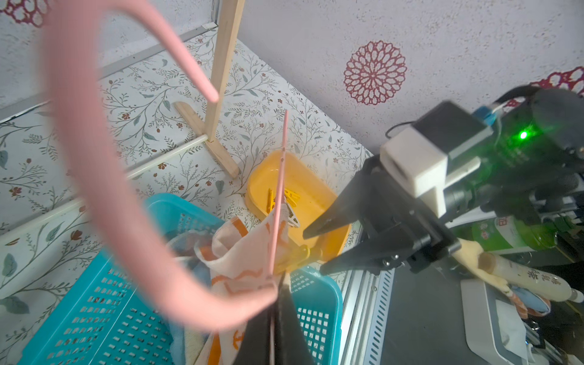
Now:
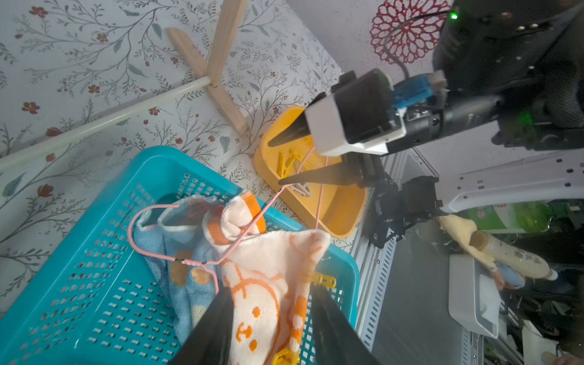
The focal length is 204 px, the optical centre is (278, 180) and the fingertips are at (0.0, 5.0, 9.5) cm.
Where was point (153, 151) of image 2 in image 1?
[155, 198]
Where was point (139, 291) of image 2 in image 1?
[143, 319]
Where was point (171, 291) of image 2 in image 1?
[169, 319]
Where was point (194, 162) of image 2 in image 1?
[189, 204]
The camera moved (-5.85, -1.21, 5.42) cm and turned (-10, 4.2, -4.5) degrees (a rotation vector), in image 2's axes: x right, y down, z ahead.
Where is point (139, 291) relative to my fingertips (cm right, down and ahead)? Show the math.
Match in image 1: (143, 319)
Lens distortion: small, but non-square pixels can throw off triangulation
Depth ≈ 26.8 cm
Right of the camera ≈ -18.1 cm
Down from the camera ≈ 13.7 cm
Offset = (right, down, depth) - fingertips = (-18.1, 13.7, 26.8) - (0.0, 5.0, 9.5) = (-18.1, 8.7, 17.3) cm
Between the fingers? no
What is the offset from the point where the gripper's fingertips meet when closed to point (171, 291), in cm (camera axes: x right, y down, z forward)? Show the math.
Match in image 1: (169, 319)
Lens distortion: small, but non-square pixels can throw off triangulation
Depth ≈ 26.0 cm
Right of the camera ≈ -13.5 cm
Down from the camera ≈ 13.3 cm
Offset = (right, down, depth) - fingertips = (-13.5, 13.3, 26.0) - (0.0, 5.0, 9.5) = (-13.5, 8.3, 16.5) cm
Between the fingers? no
